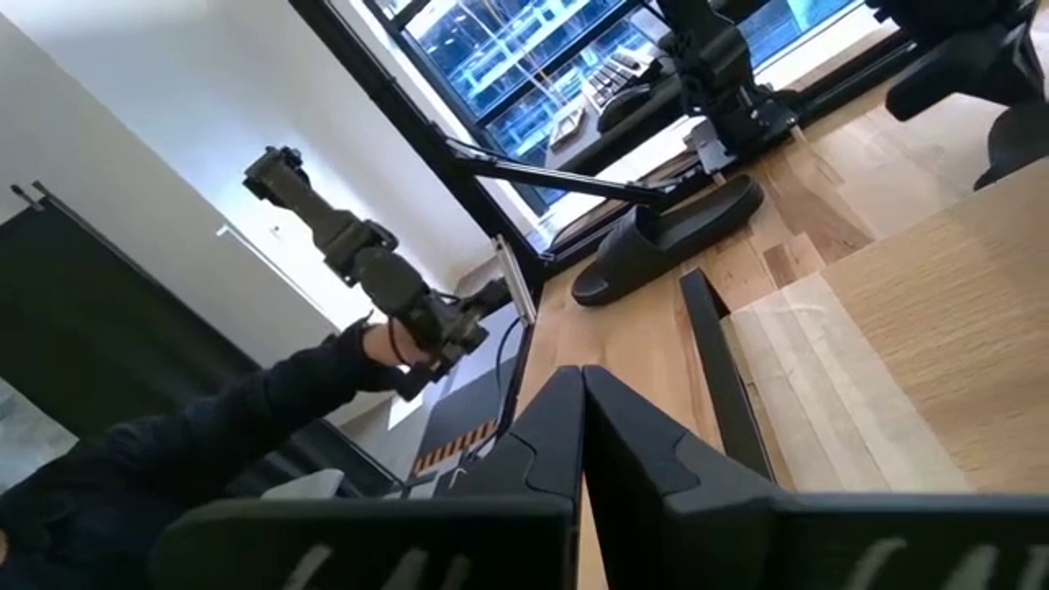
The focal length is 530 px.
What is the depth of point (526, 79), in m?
3.470
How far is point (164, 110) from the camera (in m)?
2.596
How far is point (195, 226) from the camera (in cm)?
260.9
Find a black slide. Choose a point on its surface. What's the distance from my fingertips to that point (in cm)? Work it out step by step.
Where the fingertips would meet: at (585, 386), depth ≈ 10.9 cm
Black slide: at (653, 240), depth ≈ 66.4 cm
Ahead = object depth − fingertip depth = 66.4 − 10.9 = 55.5 cm
Right of the fingertips ≈ 13.8 cm
Down from the fingertips ≈ -8.8 cm
Distance = √(ahead² + right² + down²) = √(55.5² + 13.8² + (-8.8)²) = 57.9 cm
